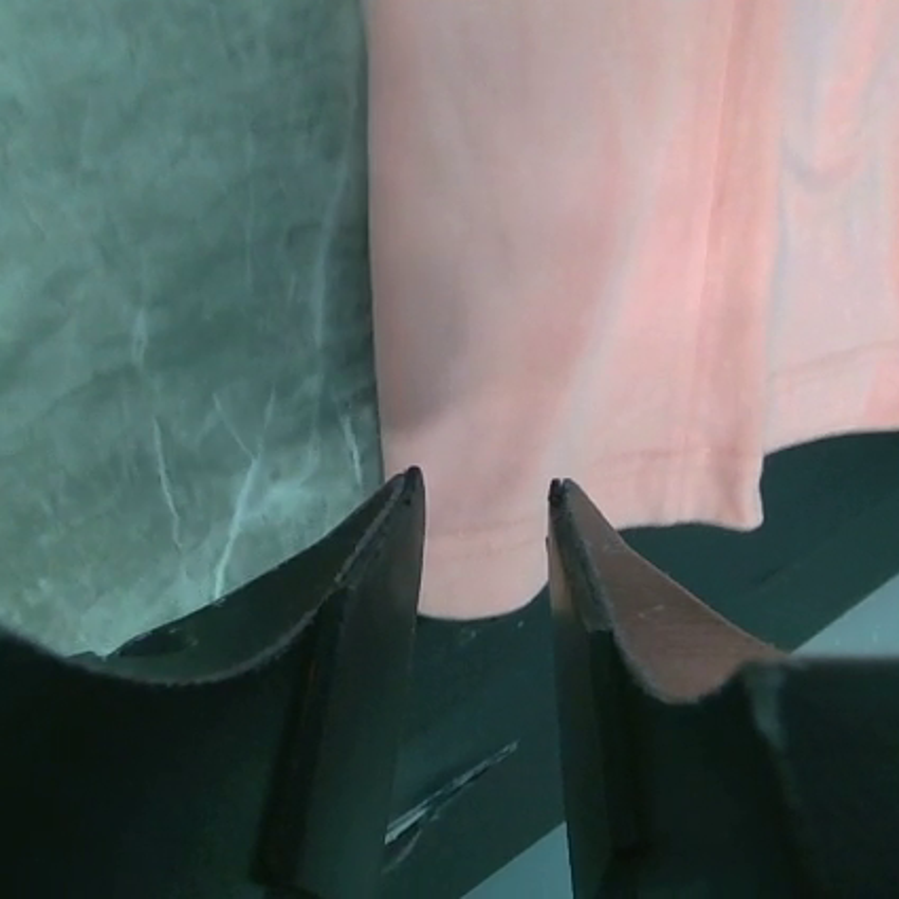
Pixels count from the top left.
Question: Give the horizontal offset in the image from the fingertips to the pink t-shirt located at (669, 159). [cm]
Answer: 4.4 cm right

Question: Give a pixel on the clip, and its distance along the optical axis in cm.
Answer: not in the image

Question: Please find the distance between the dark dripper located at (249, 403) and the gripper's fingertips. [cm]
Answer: no dark dripper visible

